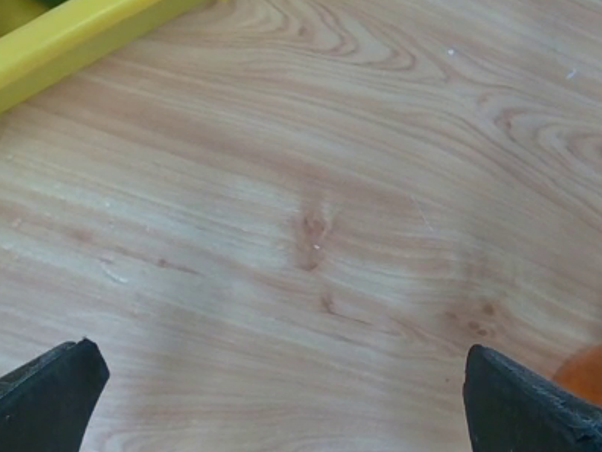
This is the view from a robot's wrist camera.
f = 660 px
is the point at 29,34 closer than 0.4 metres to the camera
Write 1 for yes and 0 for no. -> 1
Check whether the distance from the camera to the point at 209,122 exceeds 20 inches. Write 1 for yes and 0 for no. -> 0
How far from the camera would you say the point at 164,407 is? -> Somewhere near 279 millimetres.
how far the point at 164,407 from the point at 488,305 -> approx 158 millimetres
